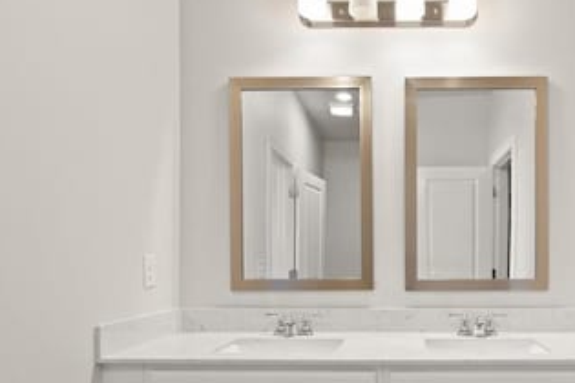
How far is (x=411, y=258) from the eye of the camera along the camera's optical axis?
2.64 meters

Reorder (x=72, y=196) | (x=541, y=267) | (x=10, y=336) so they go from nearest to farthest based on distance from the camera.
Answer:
1. (x=10, y=336)
2. (x=72, y=196)
3. (x=541, y=267)

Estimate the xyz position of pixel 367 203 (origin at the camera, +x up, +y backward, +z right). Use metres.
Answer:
(-0.05, -2.68, 0.32)

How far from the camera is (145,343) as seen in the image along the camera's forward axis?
7.85 ft

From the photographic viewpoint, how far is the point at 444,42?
107 inches

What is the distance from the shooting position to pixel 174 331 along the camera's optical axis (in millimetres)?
2695

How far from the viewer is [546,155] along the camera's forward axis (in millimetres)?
2579

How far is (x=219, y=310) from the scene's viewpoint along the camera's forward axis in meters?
2.73

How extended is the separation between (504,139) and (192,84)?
4.11ft

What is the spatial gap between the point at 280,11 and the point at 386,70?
0.48m

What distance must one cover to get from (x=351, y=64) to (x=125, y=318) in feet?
4.24

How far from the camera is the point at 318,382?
2.01 meters

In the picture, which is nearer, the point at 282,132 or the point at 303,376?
the point at 303,376

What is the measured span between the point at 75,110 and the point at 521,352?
1589 millimetres

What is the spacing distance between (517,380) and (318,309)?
0.94 metres

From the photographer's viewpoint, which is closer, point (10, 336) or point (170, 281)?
point (10, 336)

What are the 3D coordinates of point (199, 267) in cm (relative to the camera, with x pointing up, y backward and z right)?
(-31, -278, -34)

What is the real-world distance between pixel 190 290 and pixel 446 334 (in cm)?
102

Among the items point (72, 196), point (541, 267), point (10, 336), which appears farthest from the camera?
point (541, 267)

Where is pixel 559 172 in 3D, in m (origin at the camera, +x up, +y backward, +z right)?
(0.08, -2.58, 1.07)

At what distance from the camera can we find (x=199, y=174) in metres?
2.82

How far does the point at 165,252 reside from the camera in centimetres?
265
